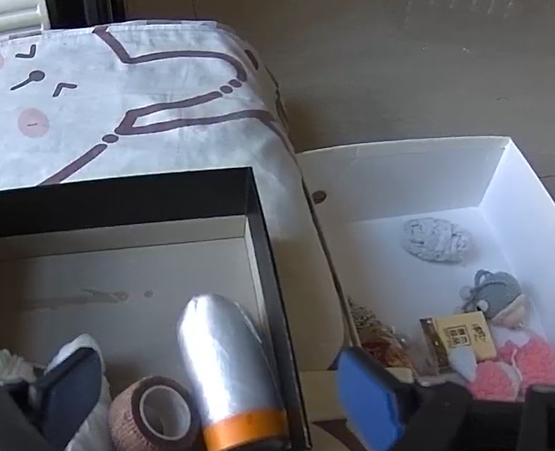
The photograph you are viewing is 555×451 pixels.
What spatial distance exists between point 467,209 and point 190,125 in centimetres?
37.1

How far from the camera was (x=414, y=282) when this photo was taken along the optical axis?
0.557m

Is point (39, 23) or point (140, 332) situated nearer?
point (140, 332)

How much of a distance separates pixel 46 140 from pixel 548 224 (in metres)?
0.506

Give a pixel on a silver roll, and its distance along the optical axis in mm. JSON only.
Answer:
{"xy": [224, 365], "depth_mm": 271}

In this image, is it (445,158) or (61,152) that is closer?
(61,152)

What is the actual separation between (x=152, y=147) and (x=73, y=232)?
120 millimetres

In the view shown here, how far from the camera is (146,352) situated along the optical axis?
0.312 meters

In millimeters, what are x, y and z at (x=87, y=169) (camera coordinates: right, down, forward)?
(-153, -46, 406)

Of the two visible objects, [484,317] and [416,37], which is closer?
[484,317]

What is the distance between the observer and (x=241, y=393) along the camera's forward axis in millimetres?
261

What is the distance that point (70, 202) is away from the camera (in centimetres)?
31.8

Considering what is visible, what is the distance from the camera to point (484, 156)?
0.581 m

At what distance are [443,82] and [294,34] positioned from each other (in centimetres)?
28.1

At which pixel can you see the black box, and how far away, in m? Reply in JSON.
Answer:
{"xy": [101, 200], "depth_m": 0.323}

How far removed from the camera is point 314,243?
413mm

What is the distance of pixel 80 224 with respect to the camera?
0.334 m

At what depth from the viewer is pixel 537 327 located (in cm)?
52.2

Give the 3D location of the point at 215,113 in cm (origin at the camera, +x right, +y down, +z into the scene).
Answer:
(-5.5, -10.1, 46.5)
